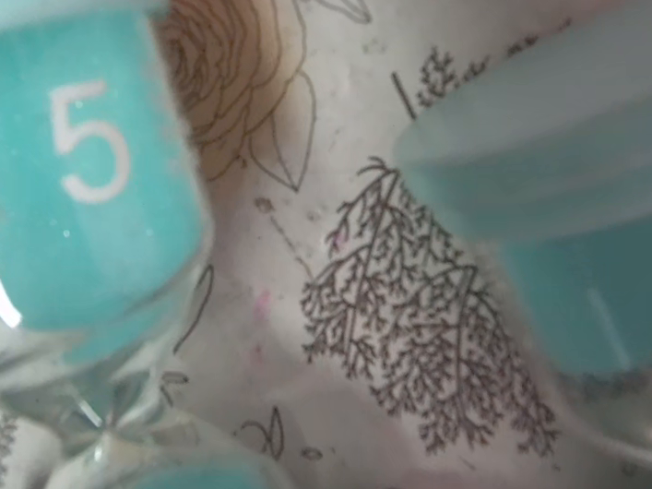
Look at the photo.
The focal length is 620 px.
(1) Camera-to-pixel [385, 219] range? Give it in mm.
Solution: The depth of pixel [385, 219] is 97 mm.
(2) Depth reading at pixel [376, 201]? Give it in mm.
Solution: Along the camera's viewing axis, pixel [376, 201] is 96 mm out.
(3) From the camera, how far is pixel [211, 59]? Give it in mm.
Solution: Seen from the camera, pixel [211, 59] lies at a depth of 87 mm.
(4) Find the distance between pixel [299, 2] and the camera. Give it in mm.
Solution: From the viewpoint of this photo, pixel [299, 2] is 88 mm away.
